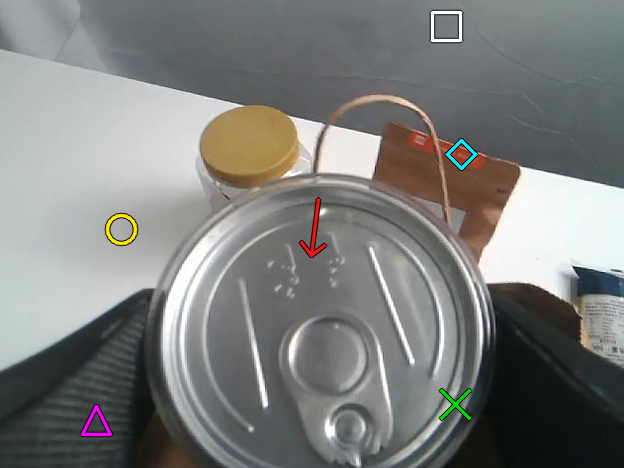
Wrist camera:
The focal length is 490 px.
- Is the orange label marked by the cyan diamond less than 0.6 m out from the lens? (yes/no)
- yes
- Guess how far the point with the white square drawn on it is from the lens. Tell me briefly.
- Around 0.762 m.
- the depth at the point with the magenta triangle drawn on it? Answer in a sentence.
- That's 0.086 m.
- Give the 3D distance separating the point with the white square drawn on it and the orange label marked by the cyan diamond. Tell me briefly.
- Around 0.435 m.
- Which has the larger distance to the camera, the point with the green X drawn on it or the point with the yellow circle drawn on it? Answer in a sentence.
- I'd go with the point with the yellow circle drawn on it.
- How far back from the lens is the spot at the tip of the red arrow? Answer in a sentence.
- I'd say 0.110 m.
